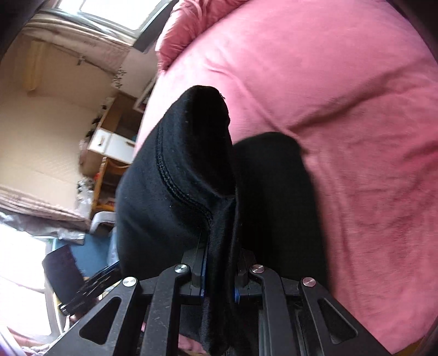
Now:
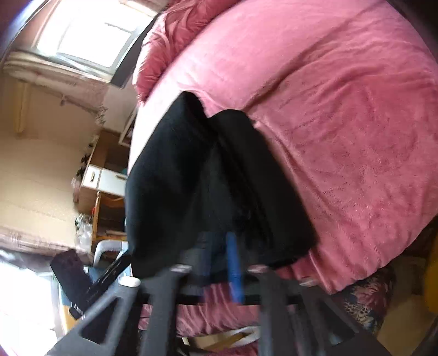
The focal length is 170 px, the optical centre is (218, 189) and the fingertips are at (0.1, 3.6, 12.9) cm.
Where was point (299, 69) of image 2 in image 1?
[379, 97]
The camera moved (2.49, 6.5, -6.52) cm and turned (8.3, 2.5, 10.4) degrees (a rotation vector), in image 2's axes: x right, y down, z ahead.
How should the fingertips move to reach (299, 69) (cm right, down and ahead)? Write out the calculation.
Match in image 1: (379, 97)
Lens distortion: too large to triangulate
Estimated depth ≈ 17.1 cm
Right of the camera ≈ 11.0 cm
Down from the camera ≈ -16.4 cm
From the fingertips = (right, down, depth) - fingertips = (11.0, -16.4, 17.1) - (0.1, 3.6, 12.9) = (10.9, -20.0, 4.2) cm
Would closing now pinch that exact spot? no
